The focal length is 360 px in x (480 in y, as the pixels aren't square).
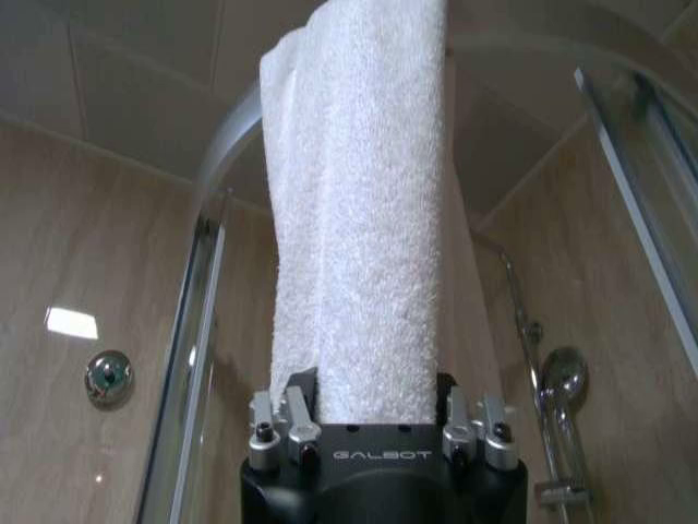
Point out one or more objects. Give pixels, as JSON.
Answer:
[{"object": "thick white hanging towel", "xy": [360, 207]}]

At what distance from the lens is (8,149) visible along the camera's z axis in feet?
2.886

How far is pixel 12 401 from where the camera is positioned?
2.317 ft
